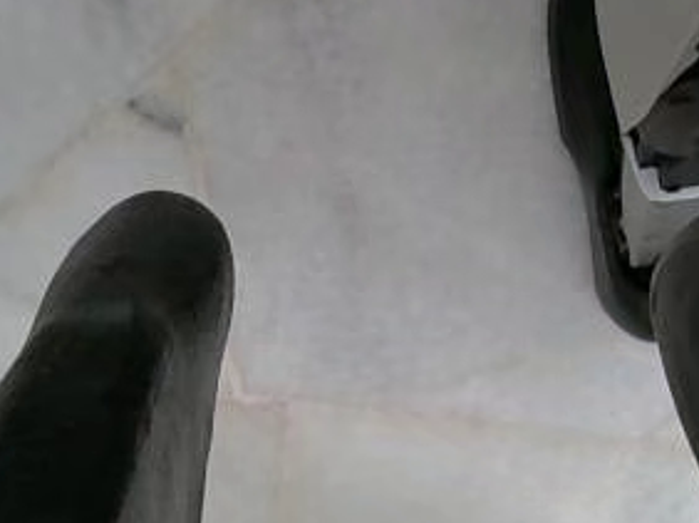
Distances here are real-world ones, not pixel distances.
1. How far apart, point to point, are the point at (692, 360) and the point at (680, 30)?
13.6 centimetres.
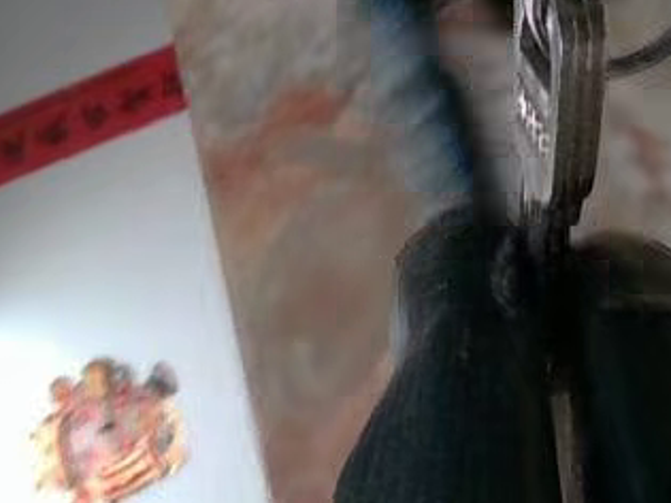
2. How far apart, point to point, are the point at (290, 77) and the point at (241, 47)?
5.8 centimetres.
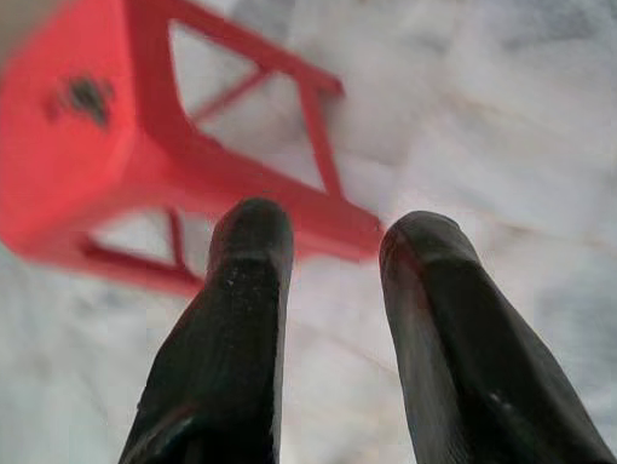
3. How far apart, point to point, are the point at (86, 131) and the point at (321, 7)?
58.0 centimetres.
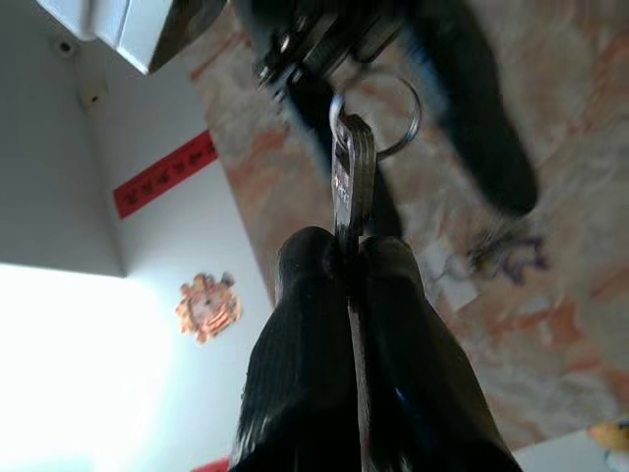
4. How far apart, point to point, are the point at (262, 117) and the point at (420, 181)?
29.4 centimetres.
